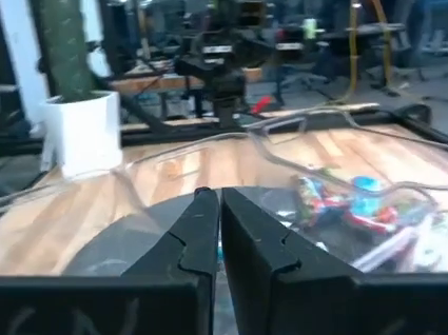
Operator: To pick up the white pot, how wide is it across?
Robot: 12.7 centimetres
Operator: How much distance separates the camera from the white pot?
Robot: 60.3 centimetres
